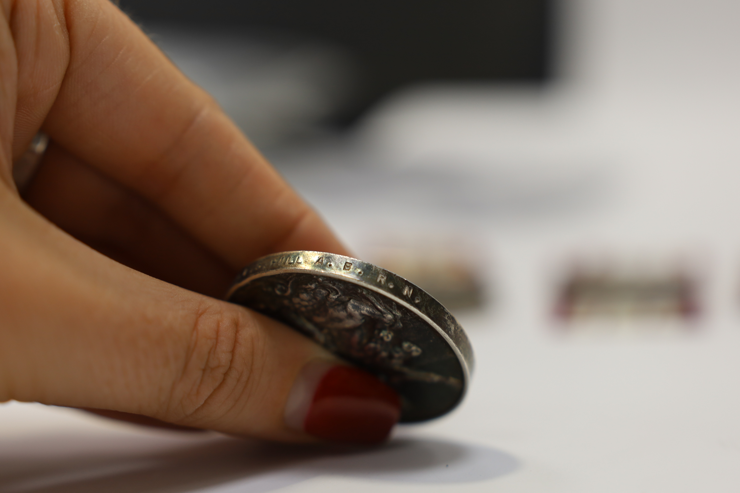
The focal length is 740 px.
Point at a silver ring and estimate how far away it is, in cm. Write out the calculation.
Location: (29, 161)
Edges: (18, 191), (44, 133)
Apparent size = sqrt((44 - 18)^2 + (191 - 133)^2) = 64 px
Physical size ≈ 1.0 cm
Distance from the camera = focal length * physical size / apparent size = 740 * 1.0 / 64 = 11.6 cm
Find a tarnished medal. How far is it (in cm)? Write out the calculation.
Location: (367, 324)
Edges: (254, 262), (469, 379)
Apparent size = sqrt((469 - 254)^2 + (379 - 262)^2) = 245 px
Physical size ≈ 3.3 cm
Distance from the camera = focal length * physical size / apparent size = 740 * 3.3 / 245 = 10.0 cm
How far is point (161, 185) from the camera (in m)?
0.129
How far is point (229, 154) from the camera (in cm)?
12.9
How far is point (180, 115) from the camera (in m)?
0.123
